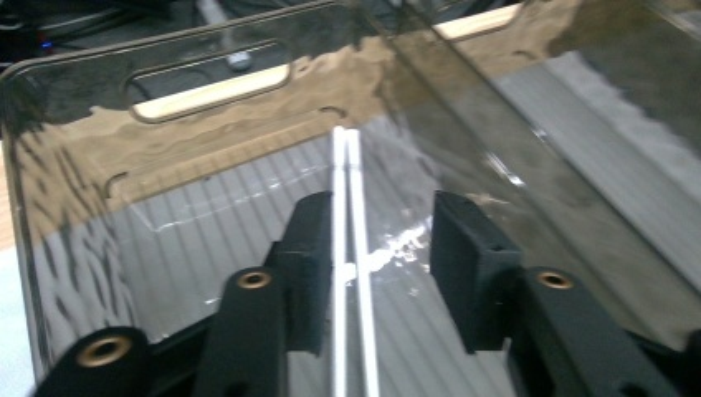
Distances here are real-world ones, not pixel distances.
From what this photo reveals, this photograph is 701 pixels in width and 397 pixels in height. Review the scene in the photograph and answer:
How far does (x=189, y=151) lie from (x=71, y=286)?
10.6 cm

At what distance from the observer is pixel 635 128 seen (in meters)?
0.251

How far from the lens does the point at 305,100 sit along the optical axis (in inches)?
8.75

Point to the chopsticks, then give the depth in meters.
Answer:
(359,248), 0.190 meters

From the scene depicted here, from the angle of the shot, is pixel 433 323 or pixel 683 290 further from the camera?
pixel 433 323

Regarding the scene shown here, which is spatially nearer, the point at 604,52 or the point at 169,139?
the point at 169,139

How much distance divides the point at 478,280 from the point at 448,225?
0.019 m

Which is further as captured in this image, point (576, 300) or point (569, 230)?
point (569, 230)

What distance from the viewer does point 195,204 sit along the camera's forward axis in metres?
0.195

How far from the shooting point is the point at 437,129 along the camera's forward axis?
0.166 m

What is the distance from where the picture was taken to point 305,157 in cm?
21.8

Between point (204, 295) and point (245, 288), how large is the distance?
0.122m

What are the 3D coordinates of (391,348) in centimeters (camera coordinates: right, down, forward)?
(1.9, 7.0, 16.8)

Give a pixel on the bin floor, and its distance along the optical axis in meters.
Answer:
[205,240], 0.185 meters

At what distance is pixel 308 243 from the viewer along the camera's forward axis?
0.256 ft

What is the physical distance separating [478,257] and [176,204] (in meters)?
0.171

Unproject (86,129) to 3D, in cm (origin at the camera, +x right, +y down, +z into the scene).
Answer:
(-12.6, -3.3, 17.0)

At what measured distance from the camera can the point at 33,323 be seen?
9.1cm

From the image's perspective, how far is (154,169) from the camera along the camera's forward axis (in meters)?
0.201
